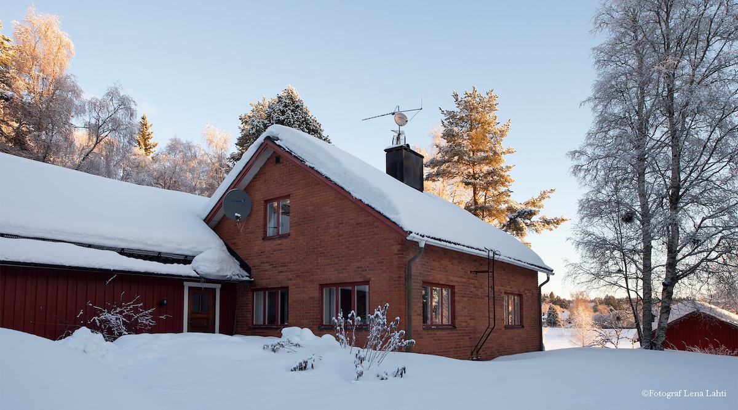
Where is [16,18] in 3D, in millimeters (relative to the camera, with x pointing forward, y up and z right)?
(22875, 8146, -15366)

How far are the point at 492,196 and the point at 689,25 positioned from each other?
1422 cm

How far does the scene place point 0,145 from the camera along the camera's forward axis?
2095cm

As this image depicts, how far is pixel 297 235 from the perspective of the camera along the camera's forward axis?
1223 centimetres

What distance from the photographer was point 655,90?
14680 millimetres

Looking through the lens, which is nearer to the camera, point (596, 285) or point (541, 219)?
point (596, 285)

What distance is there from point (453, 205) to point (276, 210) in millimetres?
6588

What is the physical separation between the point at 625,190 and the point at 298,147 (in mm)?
9908

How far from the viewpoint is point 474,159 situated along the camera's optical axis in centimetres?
2734

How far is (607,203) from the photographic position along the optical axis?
1563 cm

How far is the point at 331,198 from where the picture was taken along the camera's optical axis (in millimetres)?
11625

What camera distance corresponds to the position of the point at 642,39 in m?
15.4

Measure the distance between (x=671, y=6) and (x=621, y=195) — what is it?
5530 mm

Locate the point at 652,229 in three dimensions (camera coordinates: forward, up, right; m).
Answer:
(13.93, -0.66, 7.53)

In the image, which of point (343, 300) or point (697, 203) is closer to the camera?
point (343, 300)

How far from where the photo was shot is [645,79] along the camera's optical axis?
14781 mm

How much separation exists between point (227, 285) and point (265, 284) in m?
1.15

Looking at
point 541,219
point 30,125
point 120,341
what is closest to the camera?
point 120,341

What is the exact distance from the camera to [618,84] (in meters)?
15.6

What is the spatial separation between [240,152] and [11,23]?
1162 centimetres

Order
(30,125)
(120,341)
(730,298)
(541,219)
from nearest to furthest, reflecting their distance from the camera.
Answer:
(120,341)
(730,298)
(30,125)
(541,219)

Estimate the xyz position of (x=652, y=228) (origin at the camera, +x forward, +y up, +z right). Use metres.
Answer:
(13.91, -0.61, 7.53)
